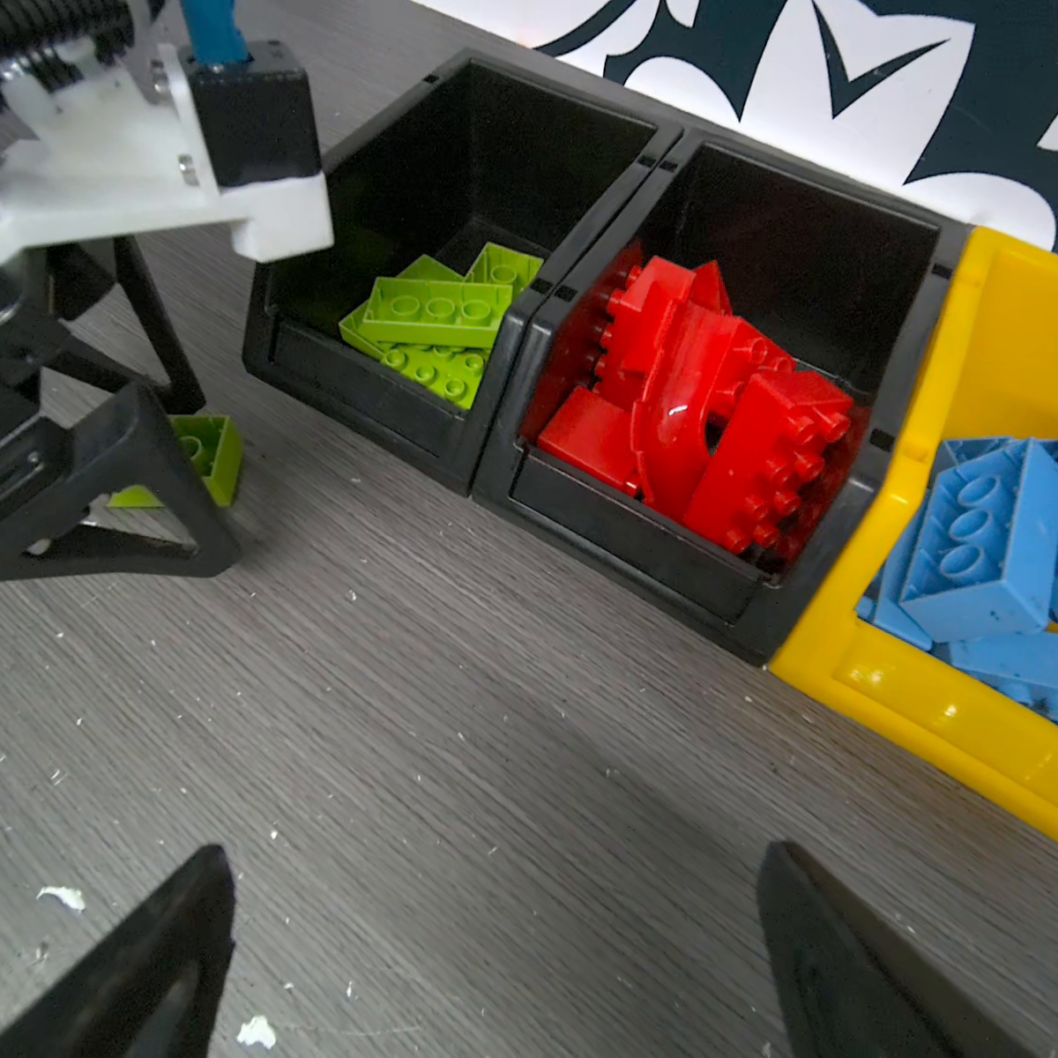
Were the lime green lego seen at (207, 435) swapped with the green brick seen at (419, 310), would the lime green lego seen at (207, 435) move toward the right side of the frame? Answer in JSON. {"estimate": "yes"}
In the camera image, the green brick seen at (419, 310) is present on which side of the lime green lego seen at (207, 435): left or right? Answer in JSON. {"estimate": "right"}
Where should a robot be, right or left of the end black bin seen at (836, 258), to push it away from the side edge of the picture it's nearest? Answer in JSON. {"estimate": "right"}
